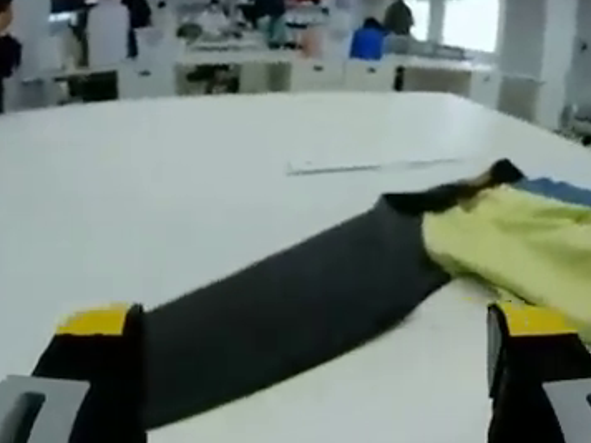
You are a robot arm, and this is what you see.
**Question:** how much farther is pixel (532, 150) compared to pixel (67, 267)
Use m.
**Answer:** 0.309 meters

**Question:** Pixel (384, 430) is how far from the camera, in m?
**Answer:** 0.173 meters

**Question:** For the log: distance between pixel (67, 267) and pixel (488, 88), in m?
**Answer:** 3.288 meters

